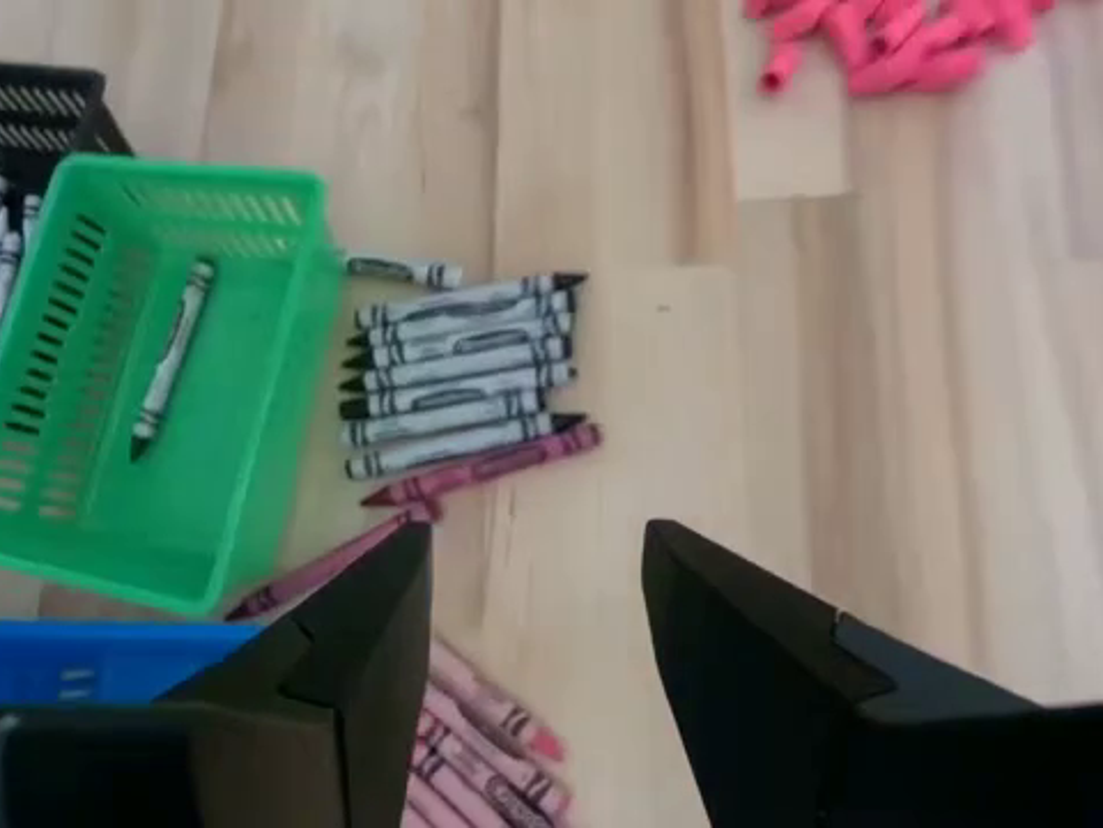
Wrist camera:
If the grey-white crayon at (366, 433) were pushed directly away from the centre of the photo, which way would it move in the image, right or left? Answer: Left.
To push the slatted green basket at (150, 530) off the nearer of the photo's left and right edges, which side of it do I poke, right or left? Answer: Right.
